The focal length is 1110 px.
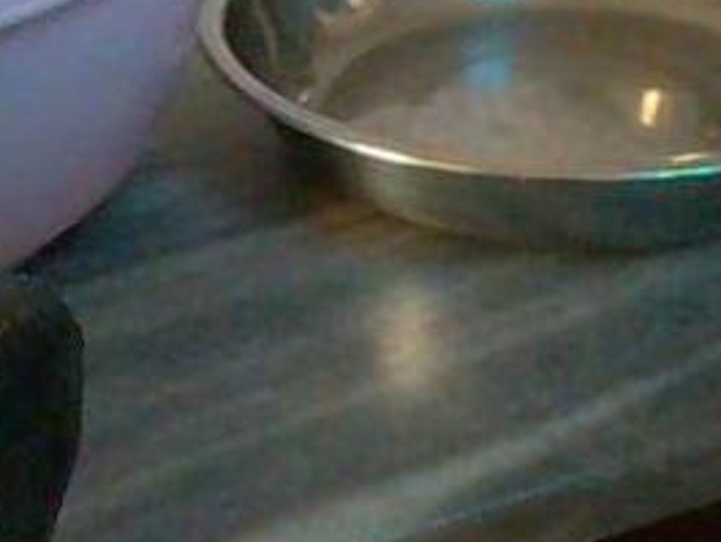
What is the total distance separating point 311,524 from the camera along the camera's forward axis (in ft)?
0.53

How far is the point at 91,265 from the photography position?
0.694ft

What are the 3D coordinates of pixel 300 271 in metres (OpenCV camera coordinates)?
(-0.011, 0.000, 0.207)

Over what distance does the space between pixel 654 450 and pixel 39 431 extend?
108 millimetres

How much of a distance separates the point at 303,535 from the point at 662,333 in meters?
0.07

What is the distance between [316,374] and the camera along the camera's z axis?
0.604 ft

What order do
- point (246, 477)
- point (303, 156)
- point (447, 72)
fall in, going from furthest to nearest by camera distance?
point (447, 72)
point (303, 156)
point (246, 477)

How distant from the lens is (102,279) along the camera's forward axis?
8.20 inches

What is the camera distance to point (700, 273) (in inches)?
7.82

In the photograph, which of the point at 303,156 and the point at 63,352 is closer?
the point at 63,352

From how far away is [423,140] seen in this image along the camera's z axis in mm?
237

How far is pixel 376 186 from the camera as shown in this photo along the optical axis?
0.20 metres

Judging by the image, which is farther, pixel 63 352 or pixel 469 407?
pixel 469 407

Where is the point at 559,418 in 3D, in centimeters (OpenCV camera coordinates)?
(3.1, 2.3, 17.4)

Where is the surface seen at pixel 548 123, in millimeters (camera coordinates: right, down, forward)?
(41, -32, 240)

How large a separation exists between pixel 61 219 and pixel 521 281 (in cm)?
8.2

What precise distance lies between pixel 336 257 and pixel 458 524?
65 millimetres

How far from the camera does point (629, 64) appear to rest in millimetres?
257

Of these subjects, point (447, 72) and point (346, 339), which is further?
point (447, 72)

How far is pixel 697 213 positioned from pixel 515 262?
0.03 meters

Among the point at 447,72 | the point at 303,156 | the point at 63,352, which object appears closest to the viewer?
the point at 63,352

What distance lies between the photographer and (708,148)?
0.23 meters

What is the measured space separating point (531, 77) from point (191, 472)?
132 millimetres
